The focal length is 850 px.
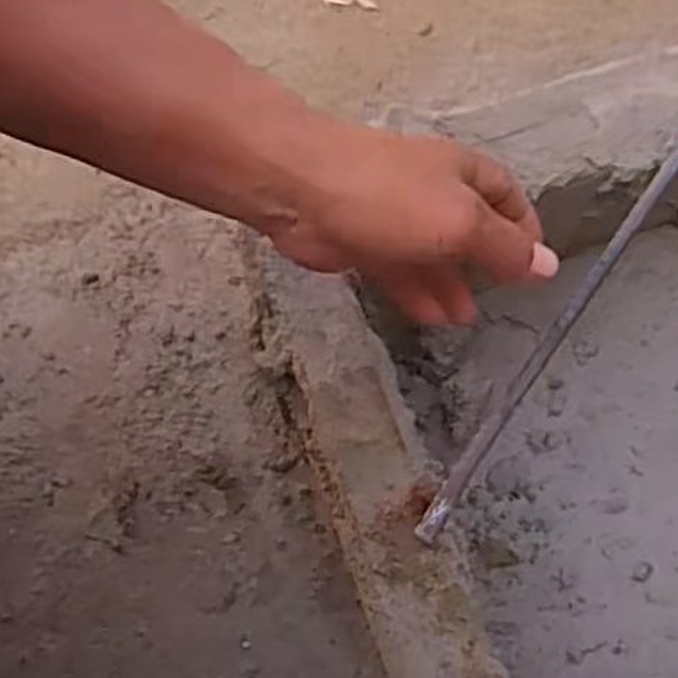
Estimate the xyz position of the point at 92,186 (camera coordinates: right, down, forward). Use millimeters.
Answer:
(-188, -110, 709)

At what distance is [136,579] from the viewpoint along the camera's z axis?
0.59m

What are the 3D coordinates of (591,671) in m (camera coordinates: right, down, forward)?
(0.176, 0.231, 0.548)

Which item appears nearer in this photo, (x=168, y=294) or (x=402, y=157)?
(x=402, y=157)

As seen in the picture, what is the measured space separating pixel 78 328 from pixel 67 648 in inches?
9.44

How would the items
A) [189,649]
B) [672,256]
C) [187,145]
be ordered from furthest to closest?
[672,256] > [189,649] > [187,145]

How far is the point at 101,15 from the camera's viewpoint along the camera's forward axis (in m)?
0.35

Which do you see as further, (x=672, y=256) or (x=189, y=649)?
(x=672, y=256)

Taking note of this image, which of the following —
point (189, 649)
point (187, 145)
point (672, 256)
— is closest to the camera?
point (187, 145)

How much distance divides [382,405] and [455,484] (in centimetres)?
6.2

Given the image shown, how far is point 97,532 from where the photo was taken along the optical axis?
605 mm

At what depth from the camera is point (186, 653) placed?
0.56 meters

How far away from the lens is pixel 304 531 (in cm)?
57.9

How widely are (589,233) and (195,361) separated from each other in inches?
11.86

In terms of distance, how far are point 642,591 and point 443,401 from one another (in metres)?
0.20

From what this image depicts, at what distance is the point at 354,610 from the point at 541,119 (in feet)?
1.13

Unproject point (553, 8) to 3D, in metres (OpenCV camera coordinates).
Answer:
(0.178, -0.262, 0.752)

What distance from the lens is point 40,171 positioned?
72.2 cm

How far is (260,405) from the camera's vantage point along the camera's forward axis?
0.62m

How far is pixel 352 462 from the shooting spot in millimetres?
464

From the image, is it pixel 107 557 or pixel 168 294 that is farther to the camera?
pixel 168 294

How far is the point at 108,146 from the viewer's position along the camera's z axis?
1.231 ft

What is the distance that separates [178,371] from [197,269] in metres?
0.08
